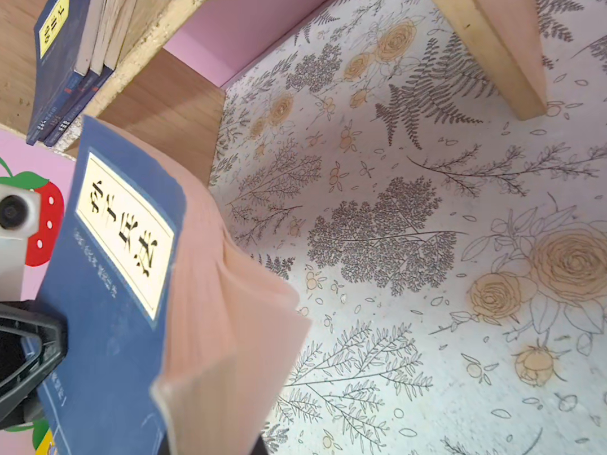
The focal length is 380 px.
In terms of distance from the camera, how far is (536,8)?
1.003 ft

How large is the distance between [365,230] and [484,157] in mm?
97

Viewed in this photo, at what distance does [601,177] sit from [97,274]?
271 millimetres

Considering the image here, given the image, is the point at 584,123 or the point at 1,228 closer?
the point at 1,228

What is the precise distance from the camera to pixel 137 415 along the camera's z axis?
12.2cm

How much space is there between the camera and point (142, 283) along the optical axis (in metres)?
0.127

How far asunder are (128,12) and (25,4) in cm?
21.9

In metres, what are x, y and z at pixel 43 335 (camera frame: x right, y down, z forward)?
(-0.128, 0.051, 0.165)

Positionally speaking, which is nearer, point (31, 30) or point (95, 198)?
point (95, 198)

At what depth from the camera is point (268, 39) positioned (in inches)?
22.55

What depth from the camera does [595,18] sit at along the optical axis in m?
0.282

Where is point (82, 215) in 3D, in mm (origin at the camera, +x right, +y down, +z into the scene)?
(-106, -5, 164)

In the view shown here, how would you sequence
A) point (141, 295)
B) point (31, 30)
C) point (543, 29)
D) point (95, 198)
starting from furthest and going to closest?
point (31, 30), point (543, 29), point (95, 198), point (141, 295)

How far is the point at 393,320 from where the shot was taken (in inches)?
11.83

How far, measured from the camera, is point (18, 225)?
0.214m

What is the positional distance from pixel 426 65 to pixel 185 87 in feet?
1.094

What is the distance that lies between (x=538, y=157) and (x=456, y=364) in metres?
0.131

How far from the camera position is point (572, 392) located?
0.231 m

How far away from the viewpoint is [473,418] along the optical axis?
253 millimetres

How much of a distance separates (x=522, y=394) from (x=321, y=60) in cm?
35.5

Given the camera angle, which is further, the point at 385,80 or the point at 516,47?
the point at 385,80

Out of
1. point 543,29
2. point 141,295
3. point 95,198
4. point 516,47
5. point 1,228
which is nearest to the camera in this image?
point 141,295

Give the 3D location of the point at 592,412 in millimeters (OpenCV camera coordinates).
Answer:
(134, 84, 224)
